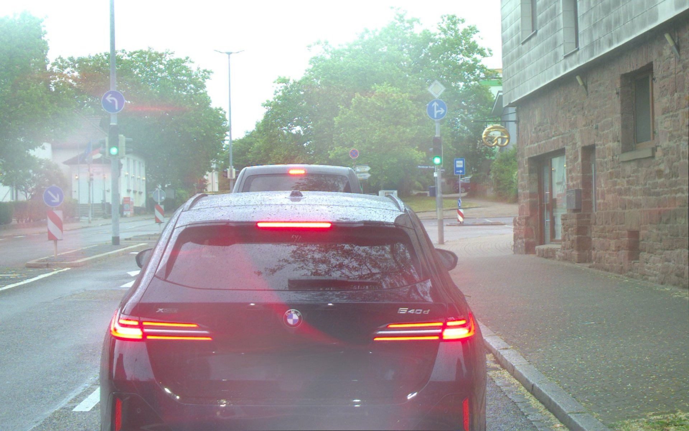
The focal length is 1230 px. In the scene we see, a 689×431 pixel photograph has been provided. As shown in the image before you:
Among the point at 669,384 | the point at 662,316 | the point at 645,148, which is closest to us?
the point at 669,384

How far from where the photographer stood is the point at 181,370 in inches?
208

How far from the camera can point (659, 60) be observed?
17467mm

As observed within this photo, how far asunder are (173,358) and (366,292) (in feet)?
2.89

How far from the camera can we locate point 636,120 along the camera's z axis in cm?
1899

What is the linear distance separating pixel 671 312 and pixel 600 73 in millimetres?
7902

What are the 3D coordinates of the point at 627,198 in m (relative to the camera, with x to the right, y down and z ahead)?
(4.48, -0.20, 19.31)

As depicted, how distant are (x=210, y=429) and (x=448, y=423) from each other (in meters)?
1.04

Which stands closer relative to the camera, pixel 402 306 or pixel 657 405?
pixel 402 306

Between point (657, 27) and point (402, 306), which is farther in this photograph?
point (657, 27)

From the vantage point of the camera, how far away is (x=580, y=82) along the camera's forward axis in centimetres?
2223

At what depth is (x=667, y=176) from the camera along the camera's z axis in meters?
17.3

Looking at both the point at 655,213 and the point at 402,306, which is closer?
the point at 402,306

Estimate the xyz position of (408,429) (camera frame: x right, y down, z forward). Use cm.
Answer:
(28, 93, 527)

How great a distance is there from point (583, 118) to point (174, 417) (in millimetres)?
17720

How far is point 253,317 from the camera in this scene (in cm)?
529

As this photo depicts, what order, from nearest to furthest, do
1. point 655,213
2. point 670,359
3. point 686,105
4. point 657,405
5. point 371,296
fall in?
point 371,296 < point 657,405 < point 670,359 < point 686,105 < point 655,213

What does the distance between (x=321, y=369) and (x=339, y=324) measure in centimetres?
21

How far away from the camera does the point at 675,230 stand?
54.4 feet

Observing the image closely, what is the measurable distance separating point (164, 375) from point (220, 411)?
0.95ft

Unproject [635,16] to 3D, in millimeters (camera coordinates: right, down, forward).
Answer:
(4253, -2804, 17826)

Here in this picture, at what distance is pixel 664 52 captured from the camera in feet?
56.9

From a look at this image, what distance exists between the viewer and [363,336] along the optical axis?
17.4ft
